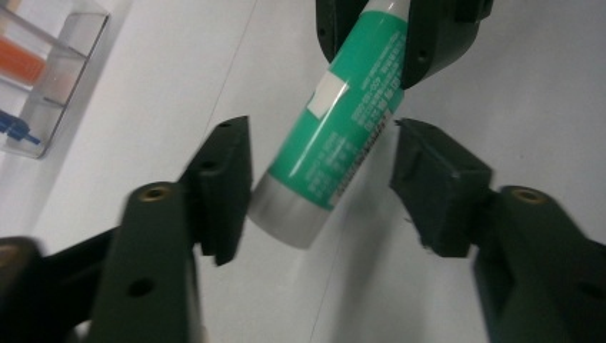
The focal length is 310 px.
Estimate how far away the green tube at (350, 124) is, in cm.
9.4
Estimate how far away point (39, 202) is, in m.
0.216
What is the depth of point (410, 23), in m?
0.082
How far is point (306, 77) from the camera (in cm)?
15.9
